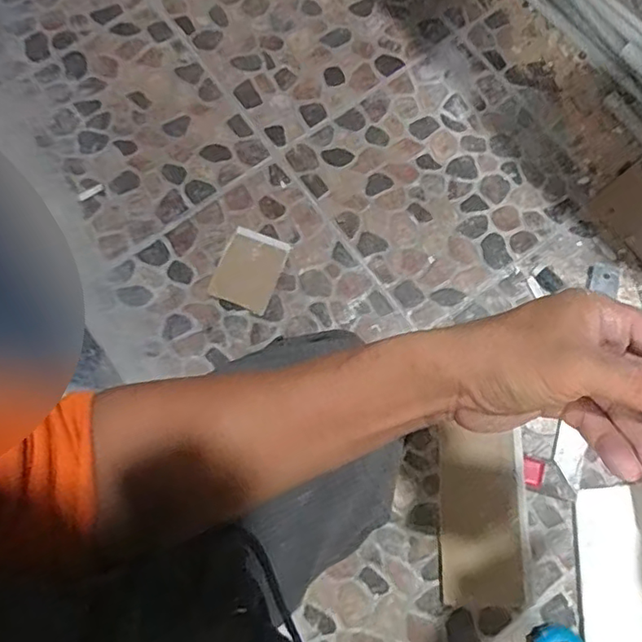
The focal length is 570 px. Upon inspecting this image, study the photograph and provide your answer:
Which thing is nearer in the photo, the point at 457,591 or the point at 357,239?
the point at 457,591

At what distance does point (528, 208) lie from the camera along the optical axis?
2.448ft

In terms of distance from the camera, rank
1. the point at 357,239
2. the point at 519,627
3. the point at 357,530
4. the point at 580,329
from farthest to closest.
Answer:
the point at 357,239 > the point at 519,627 > the point at 357,530 > the point at 580,329

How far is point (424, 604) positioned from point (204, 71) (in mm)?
779

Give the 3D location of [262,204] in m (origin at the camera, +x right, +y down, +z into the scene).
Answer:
(-0.076, -0.164, 0.801)

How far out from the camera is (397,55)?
2.703 feet

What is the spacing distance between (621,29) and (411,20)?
307 mm

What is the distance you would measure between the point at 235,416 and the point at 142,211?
22.61 inches

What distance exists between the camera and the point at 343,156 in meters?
0.807

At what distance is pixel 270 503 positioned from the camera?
391 mm

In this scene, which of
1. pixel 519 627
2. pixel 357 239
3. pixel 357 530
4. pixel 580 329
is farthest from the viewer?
pixel 357 239

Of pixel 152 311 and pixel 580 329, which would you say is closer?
pixel 580 329

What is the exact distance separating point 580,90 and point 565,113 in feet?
0.136

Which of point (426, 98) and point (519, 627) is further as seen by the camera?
point (426, 98)

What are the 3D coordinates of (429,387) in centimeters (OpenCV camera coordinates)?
(5.9, 3.5, 29.7)

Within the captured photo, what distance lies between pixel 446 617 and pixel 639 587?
228 mm

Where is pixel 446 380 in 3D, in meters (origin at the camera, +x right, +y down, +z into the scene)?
(0.067, 0.031, 0.291)

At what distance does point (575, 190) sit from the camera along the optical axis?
74.0cm

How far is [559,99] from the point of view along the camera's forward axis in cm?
76.9

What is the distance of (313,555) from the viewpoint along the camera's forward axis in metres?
0.409

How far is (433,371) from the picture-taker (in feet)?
0.962

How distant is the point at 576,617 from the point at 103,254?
749mm

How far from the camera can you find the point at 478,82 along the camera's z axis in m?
0.801
